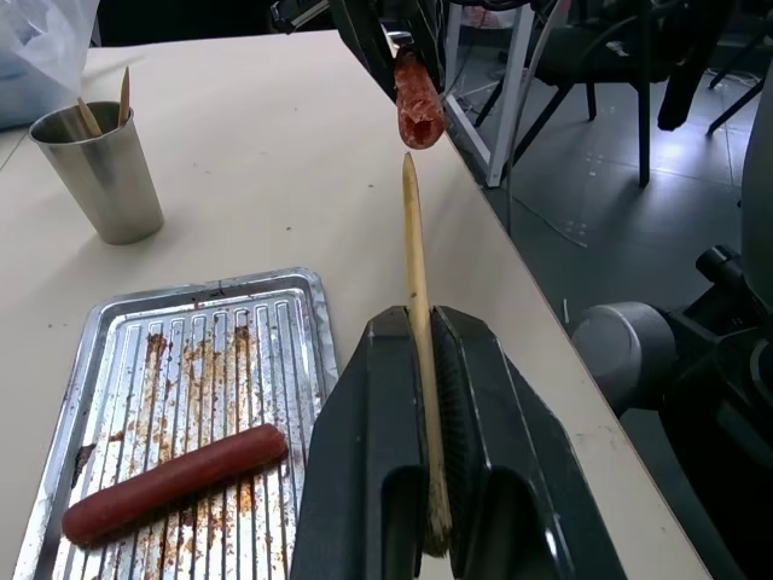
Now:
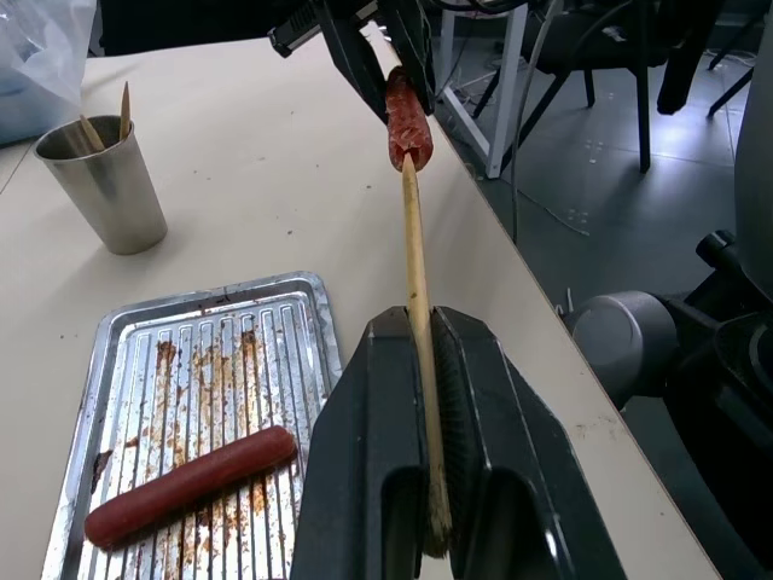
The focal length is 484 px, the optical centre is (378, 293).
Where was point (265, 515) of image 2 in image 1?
[252, 516]
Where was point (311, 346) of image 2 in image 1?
[306, 344]
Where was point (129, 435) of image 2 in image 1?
[114, 429]
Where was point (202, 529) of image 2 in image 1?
[185, 529]
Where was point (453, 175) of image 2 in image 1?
[455, 174]
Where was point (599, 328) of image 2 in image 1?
[598, 337]
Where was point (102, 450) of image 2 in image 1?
[84, 443]
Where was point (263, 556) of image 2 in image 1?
[249, 559]
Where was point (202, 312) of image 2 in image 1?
[195, 305]
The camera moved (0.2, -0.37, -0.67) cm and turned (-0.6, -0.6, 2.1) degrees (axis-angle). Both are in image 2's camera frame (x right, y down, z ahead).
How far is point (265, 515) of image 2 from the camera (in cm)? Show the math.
In image 1: (252, 516)
Lens distortion: small
With the camera's turn undone = (252, 516) rotated by (0.6, 0.6, -2.1) degrees = (266, 514)
Parallax in x = 266 - 265 = 1 px, too small to triangulate
Depth ≈ 21.4 cm
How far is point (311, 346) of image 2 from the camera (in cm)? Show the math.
In image 1: (306, 344)
Lens distortion: small
With the camera's turn undone = (306, 344) rotated by (0.6, 0.6, -2.1) degrees = (313, 341)
Parallax in y = 341 - 346 = -5 px, too small to triangulate
Depth ≈ 27.8 cm
